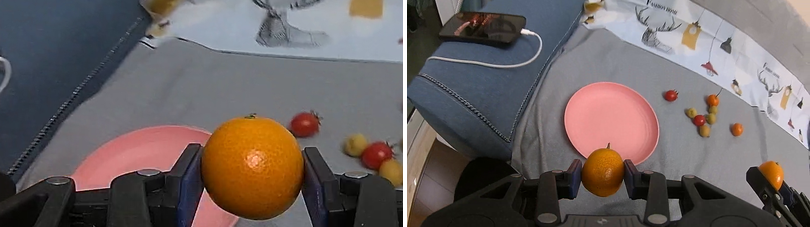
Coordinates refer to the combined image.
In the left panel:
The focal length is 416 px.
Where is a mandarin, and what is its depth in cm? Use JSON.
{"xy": [253, 166], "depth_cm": 12.0}
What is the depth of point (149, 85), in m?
0.593
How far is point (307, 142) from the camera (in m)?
0.486
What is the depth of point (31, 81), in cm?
46.3
